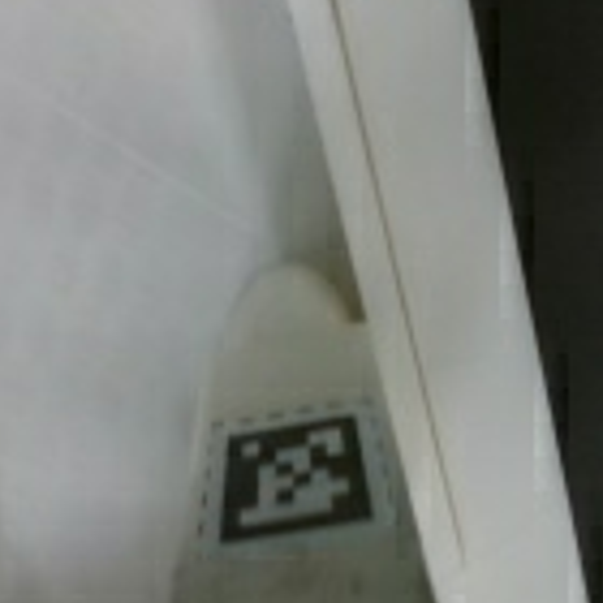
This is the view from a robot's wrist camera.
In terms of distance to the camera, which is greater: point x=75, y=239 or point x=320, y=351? point x=75, y=239
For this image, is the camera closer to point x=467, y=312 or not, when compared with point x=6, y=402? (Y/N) Y
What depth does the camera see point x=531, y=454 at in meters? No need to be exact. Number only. 0.14
